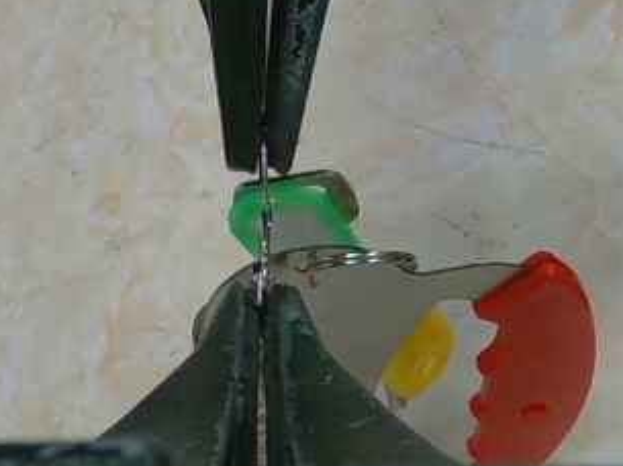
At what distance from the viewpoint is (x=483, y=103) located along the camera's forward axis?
1.070 ft

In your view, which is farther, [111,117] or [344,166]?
[111,117]

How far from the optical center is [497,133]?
31.6 cm

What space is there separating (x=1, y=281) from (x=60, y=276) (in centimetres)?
4.1

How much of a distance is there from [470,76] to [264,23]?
0.224 meters

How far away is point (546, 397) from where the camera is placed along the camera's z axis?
0.198 meters

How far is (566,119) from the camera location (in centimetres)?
30.6

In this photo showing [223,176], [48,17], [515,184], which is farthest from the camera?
[48,17]

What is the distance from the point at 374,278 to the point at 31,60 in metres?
0.407

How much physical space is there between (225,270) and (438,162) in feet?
0.327

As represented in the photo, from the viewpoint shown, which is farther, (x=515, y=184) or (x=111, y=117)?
(x=111, y=117)

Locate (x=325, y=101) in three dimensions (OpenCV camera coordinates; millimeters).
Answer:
(6, -60, 365)

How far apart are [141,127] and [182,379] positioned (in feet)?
1.083

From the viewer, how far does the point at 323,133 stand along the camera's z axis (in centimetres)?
35.6

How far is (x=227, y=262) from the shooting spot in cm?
34.4

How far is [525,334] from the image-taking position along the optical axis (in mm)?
175

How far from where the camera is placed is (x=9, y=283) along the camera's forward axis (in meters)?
0.400

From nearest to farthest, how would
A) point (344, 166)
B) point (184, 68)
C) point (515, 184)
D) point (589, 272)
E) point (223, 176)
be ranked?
point (589, 272) → point (515, 184) → point (344, 166) → point (223, 176) → point (184, 68)

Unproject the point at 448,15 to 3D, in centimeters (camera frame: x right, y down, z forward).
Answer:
(6.1, -9.7, 35.8)

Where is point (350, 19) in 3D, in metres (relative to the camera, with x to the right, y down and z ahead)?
(0.018, -0.103, 0.384)

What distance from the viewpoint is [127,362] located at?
1.119 feet

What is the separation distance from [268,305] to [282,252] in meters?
0.018

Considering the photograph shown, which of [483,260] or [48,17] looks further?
[48,17]
